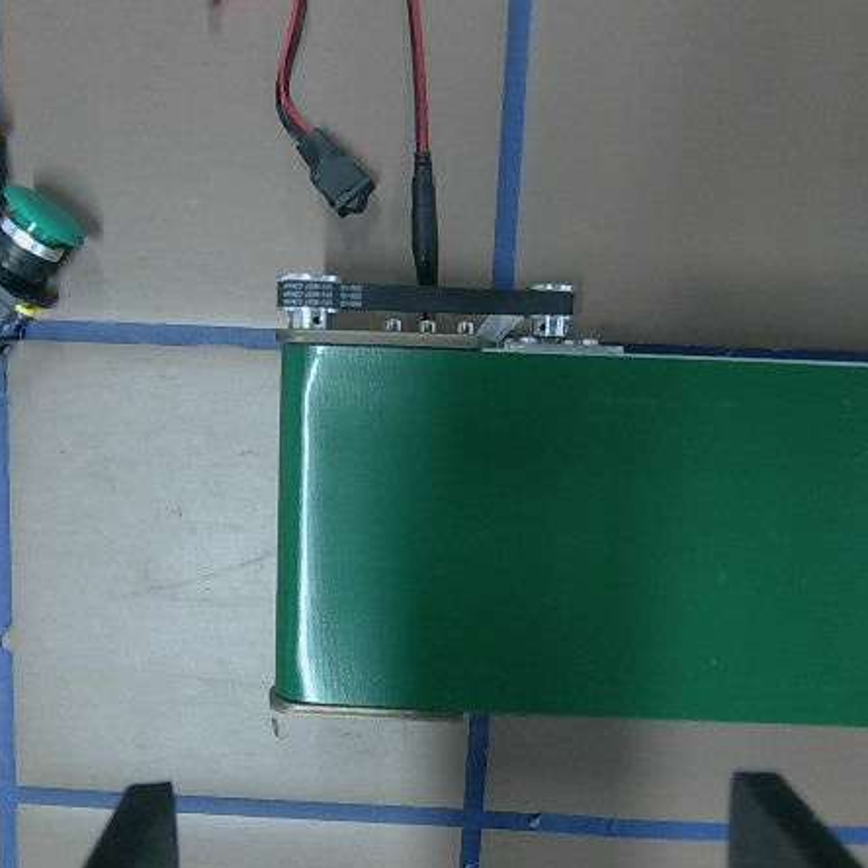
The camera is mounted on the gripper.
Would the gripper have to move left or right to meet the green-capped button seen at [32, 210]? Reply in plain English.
Left, as far as I can tell.
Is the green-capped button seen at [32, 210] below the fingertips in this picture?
No.
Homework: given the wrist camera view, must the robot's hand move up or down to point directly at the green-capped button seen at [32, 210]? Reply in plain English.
Go up.
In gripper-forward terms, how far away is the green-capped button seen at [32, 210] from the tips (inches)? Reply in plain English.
I'd say 9.9 in.
